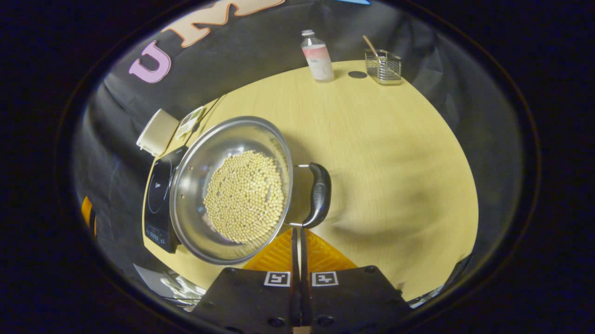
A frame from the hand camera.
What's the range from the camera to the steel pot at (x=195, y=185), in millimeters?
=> Approximately 271 millimeters.
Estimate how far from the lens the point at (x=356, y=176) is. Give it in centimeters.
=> About 20.4 centimeters.
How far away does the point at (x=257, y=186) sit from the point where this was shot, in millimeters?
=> It's about 245 millimeters away.
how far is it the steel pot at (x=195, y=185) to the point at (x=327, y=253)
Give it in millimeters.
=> The distance is about 306 millimeters.
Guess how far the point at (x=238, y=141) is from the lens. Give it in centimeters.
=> The point at (x=238, y=141) sits about 27.0 centimeters away.
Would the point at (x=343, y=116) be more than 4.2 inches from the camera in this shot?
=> Yes
